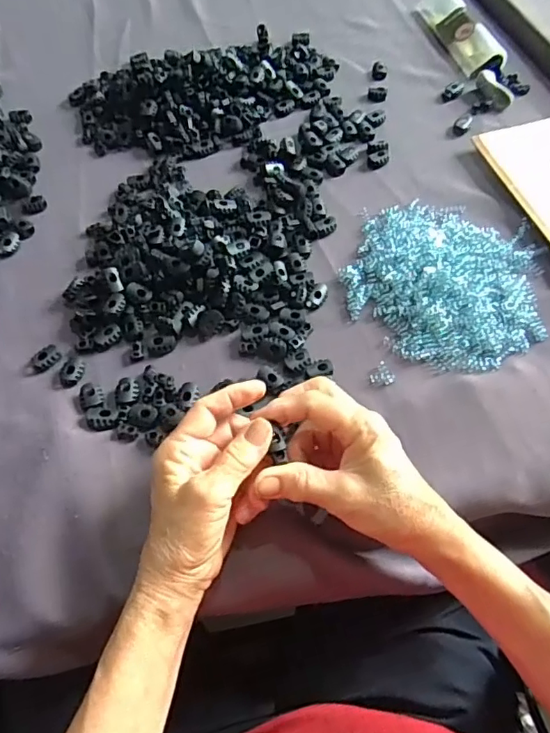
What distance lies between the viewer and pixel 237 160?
544 millimetres

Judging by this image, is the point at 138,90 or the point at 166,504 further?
the point at 138,90

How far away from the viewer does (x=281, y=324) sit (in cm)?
43.4

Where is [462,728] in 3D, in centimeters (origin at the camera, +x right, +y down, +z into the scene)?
(12.9, 24.9, 36.9)

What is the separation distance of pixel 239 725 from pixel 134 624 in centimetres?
23.1

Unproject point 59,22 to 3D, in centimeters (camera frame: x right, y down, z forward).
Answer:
(-27.3, -43.7, 68.1)

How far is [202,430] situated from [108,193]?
0.987 ft

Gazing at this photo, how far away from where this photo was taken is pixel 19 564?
0.345m

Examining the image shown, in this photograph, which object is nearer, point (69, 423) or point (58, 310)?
point (69, 423)

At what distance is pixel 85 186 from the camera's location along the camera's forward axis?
1.736ft

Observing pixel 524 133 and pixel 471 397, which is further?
pixel 524 133

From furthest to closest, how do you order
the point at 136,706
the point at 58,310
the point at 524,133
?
the point at 524,133
the point at 58,310
the point at 136,706

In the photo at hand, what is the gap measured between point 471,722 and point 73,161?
0.596 meters

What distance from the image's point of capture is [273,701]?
461 millimetres

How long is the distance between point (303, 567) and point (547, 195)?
15.88 inches

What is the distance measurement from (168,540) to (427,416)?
0.199 m

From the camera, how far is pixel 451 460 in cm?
37.4

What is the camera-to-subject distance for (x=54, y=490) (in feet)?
1.196

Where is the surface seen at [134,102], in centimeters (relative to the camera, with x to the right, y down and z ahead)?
(-14.6, -27.4, 55.6)

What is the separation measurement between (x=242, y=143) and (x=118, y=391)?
0.306 meters

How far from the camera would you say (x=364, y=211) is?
0.506 m

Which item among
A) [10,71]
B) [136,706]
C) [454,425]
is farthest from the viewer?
[10,71]

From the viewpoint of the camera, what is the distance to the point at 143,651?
0.943 feet
